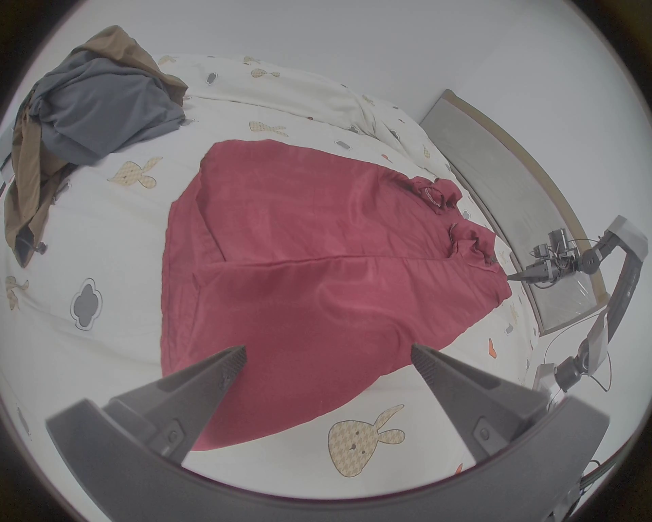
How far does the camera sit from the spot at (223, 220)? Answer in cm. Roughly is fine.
15
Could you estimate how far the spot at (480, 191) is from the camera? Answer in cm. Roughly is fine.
73
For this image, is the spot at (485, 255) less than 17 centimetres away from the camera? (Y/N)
N
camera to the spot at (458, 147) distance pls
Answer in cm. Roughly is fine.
79
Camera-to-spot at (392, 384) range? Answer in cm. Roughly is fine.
15
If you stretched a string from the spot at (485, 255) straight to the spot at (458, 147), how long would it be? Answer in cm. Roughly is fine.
91
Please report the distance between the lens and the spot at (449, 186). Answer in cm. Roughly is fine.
33
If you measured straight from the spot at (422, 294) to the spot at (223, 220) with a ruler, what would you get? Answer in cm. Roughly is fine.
23
